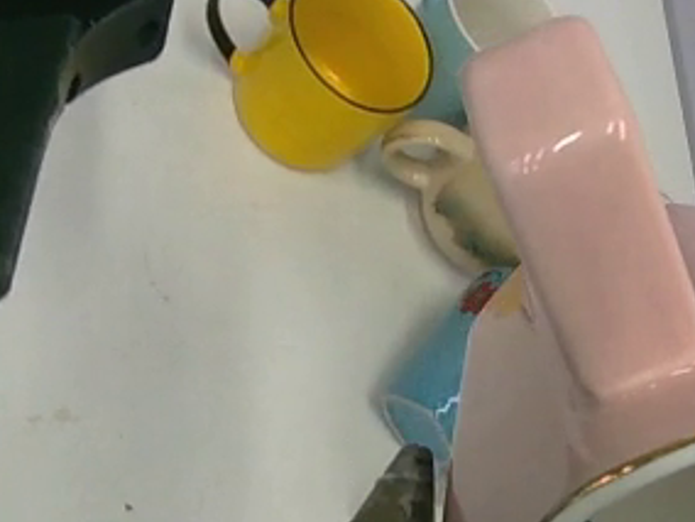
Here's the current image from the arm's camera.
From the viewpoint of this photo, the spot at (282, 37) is 51.8 cm away.
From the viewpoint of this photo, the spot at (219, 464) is 49.9 cm away.
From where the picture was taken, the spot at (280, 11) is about 52.0 cm away.
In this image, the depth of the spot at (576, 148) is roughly 8.7 cm.
